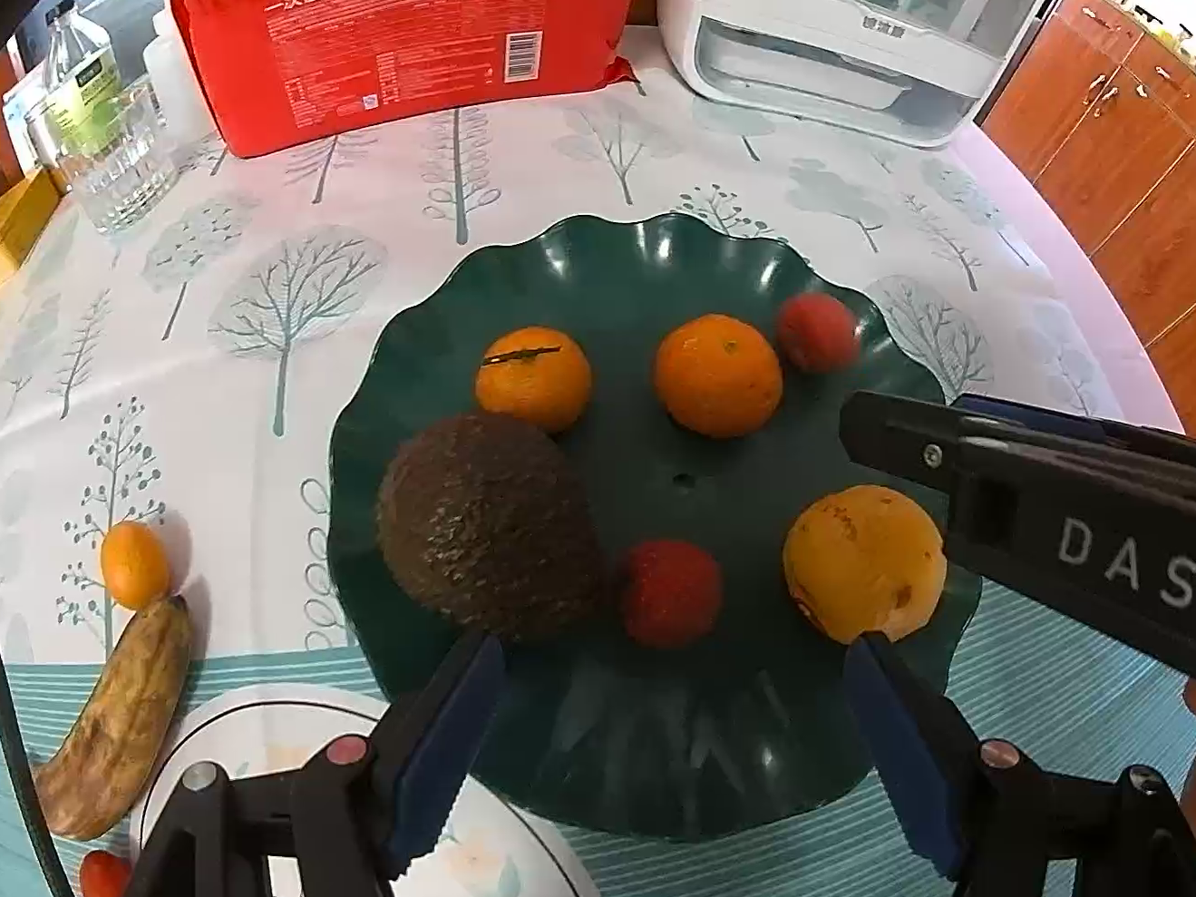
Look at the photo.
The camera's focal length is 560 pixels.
Prompt: Which side edge of the image is the yellow fruit @ (x=863, y=561) not nearer to than the bumpy dark avocado, right or left?
Response: Left

Prompt: If I tell you to grab whichever is farther right in the image, which do you take, the bumpy dark avocado or the yellow fruit @ (x=863, y=561)?
Response: The yellow fruit

